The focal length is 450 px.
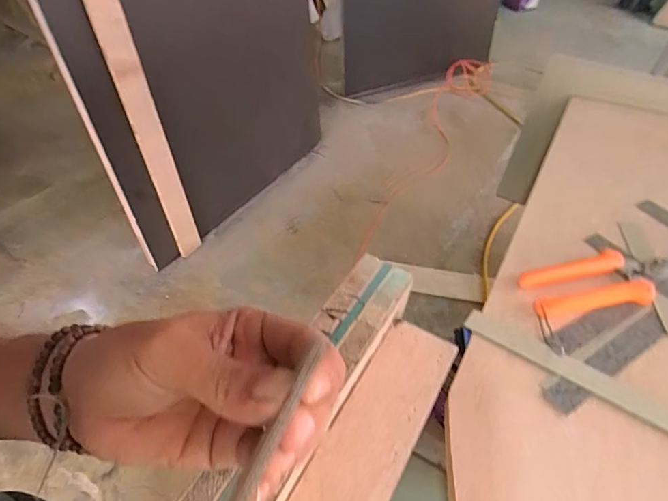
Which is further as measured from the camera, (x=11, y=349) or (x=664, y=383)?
(x=664, y=383)

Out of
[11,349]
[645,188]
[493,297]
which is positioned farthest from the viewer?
[645,188]

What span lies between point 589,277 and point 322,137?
2613 mm

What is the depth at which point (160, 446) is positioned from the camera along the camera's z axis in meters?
0.203

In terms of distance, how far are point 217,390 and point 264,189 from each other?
242.5cm

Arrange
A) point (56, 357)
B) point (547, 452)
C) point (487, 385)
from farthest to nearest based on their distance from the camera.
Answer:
point (487, 385) → point (547, 452) → point (56, 357)

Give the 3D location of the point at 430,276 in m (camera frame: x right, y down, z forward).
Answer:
(0.434, 0.116, 2.058)

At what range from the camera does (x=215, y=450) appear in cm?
20.6

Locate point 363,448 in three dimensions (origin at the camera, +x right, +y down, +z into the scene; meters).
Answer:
(0.018, 0.122, 0.277)

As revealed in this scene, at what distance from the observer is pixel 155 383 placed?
0.564 ft

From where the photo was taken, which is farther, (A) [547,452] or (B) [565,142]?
(B) [565,142]

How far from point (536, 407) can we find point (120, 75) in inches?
67.50

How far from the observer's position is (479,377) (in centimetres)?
32.5

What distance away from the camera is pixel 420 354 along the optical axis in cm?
32.8

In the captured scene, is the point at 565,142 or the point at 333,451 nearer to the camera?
the point at 333,451

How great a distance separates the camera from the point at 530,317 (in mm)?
368

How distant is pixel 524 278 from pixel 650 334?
0.318 ft

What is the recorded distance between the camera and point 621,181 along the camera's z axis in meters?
0.539

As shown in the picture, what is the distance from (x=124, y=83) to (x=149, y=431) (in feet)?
5.534

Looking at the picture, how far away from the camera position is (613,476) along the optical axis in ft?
0.919

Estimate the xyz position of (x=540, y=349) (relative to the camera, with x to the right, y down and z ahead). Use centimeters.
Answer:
(15.4, 7.4, 34.2)

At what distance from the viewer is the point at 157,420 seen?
0.201m

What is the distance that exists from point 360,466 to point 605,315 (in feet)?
0.773
